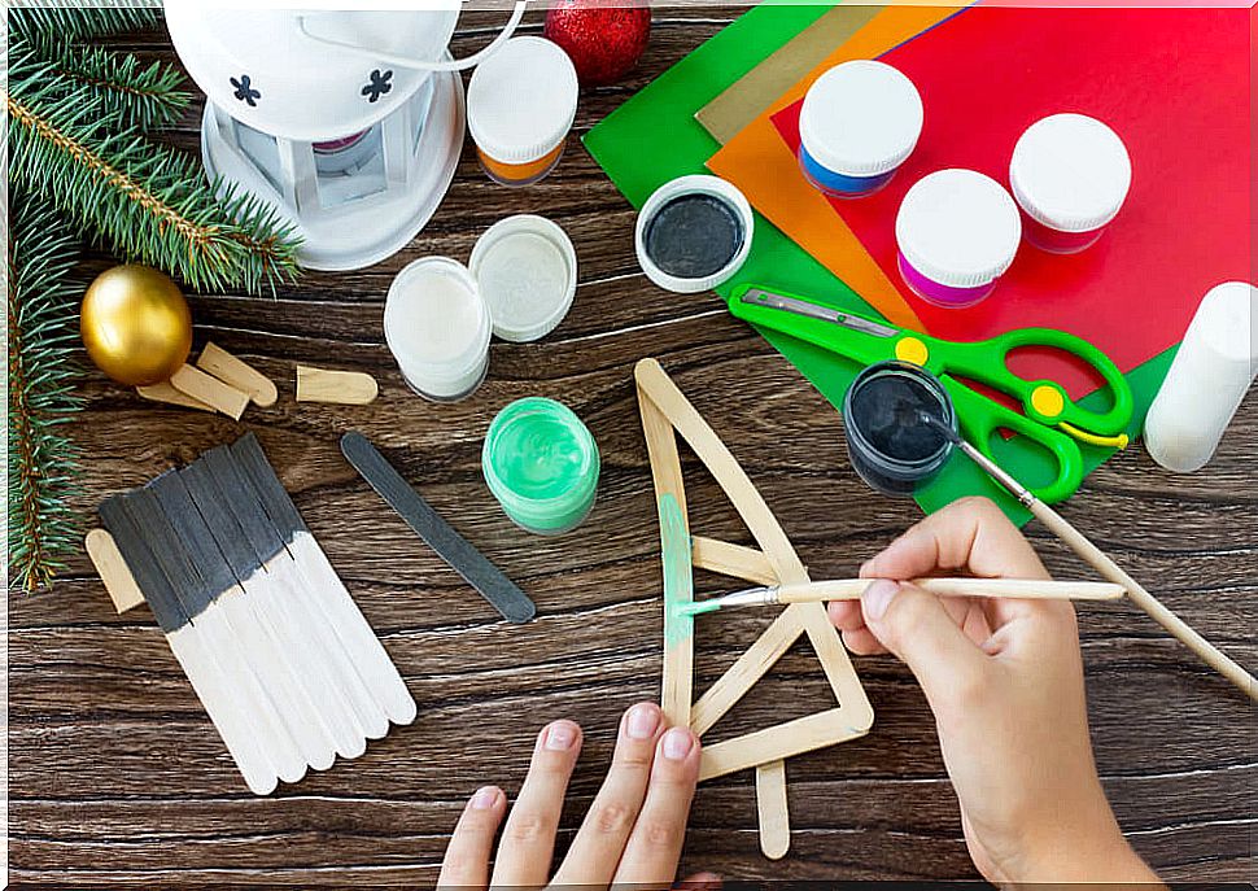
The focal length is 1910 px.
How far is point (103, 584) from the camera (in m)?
0.623
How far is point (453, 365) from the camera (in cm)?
62.0
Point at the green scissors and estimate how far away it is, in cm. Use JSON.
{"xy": [974, 366], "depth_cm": 64.0}
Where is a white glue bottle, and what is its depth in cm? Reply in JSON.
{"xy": [1205, 379], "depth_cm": 60.6}
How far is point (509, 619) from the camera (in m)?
0.622
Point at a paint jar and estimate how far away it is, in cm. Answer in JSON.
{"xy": [522, 109], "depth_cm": 64.2}
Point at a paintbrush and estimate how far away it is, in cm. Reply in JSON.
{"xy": [922, 582], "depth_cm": 57.4}
